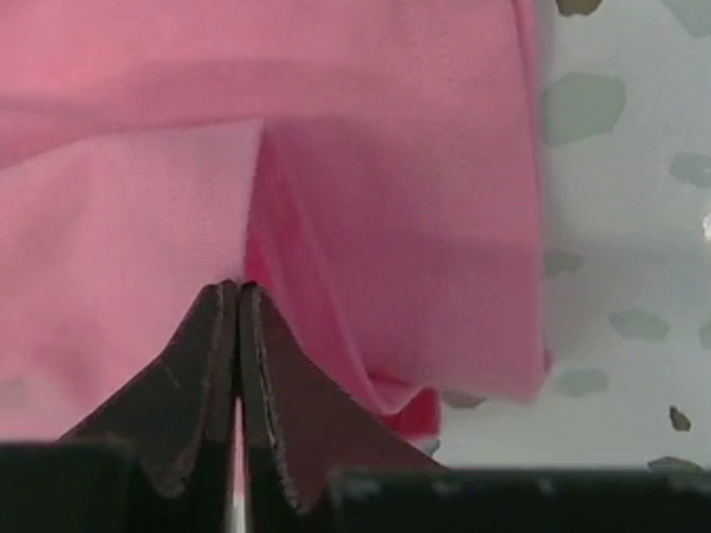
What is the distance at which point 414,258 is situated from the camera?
191mm

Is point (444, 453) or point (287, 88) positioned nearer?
point (287, 88)

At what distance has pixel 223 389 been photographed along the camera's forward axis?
97mm

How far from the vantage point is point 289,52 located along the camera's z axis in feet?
0.600

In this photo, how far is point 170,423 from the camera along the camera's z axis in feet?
0.276

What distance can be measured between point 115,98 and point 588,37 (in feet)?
0.350

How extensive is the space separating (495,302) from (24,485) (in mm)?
164

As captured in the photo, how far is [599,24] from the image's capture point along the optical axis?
16.9 centimetres

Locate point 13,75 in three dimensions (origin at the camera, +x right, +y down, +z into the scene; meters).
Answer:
(-0.085, -0.048, 0.198)

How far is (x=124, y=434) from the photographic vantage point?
8.1 centimetres

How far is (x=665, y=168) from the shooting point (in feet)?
0.576

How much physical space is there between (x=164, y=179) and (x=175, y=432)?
100mm

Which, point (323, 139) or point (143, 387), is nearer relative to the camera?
point (143, 387)

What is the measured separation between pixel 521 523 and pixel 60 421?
182mm

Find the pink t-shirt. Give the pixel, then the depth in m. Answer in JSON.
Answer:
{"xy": [81, 194], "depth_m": 0.179}

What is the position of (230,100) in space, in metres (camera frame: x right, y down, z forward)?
(-0.029, -0.038, 0.189)

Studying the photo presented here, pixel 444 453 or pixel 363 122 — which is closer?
pixel 363 122

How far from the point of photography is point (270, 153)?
7.31 inches
